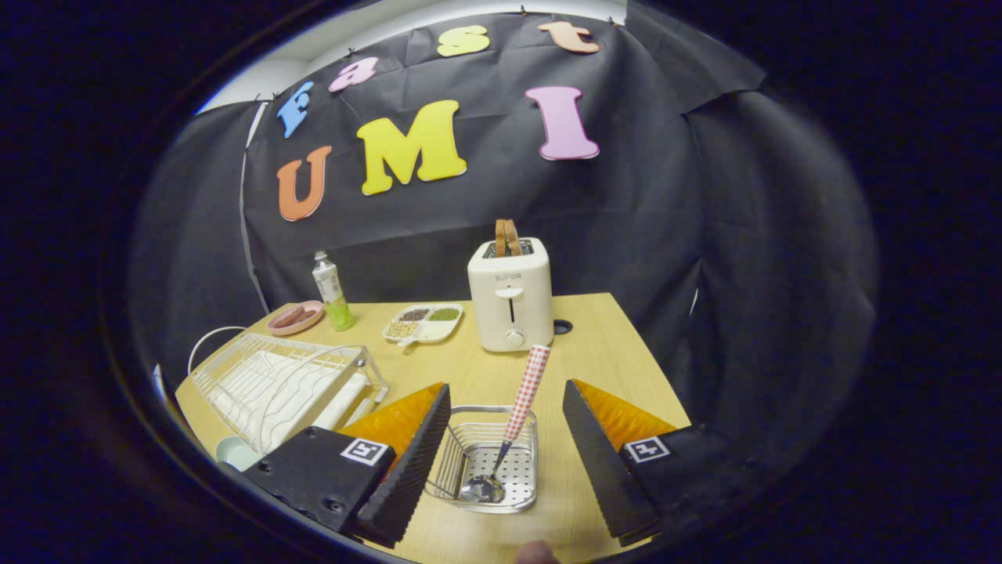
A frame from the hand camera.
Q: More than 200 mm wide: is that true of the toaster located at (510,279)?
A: nope
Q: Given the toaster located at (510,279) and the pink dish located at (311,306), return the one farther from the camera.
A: the pink dish
